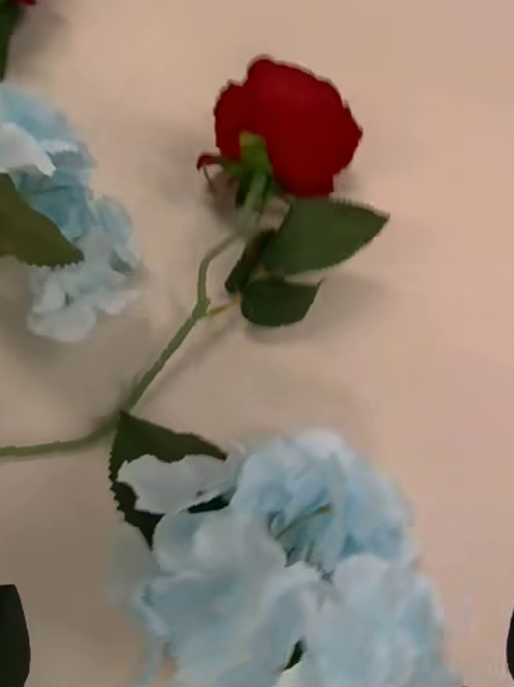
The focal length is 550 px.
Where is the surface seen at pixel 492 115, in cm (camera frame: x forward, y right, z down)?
(35.5, 15.4, -14.9)

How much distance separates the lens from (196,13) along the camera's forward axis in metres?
0.385

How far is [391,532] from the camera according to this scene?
27.0 cm

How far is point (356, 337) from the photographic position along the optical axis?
327 millimetres

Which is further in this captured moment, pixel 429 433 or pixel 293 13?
pixel 293 13

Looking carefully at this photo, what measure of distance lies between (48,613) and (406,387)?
23.6 centimetres

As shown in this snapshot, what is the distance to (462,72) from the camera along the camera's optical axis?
36.3 centimetres

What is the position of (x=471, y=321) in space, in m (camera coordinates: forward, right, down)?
(0.326, 0.127, -0.013)

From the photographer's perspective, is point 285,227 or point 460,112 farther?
point 460,112

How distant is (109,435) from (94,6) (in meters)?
0.310

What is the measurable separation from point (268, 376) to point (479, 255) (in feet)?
0.487

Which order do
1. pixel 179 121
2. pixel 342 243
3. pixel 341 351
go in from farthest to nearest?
pixel 179 121 > pixel 341 351 > pixel 342 243

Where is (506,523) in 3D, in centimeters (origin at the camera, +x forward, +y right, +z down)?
(30.0, 13.5, 9.8)

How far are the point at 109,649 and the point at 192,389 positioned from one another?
14.6 centimetres

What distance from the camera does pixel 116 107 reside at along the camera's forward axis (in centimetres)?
37.1

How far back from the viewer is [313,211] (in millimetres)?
299

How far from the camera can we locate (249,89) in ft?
0.956

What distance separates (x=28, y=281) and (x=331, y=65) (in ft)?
0.813

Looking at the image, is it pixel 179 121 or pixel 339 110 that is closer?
pixel 339 110

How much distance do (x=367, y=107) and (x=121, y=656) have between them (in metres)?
0.362

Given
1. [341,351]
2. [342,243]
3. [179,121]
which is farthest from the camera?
[179,121]

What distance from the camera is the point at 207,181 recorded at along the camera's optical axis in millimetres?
355

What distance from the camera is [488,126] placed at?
0.353 meters
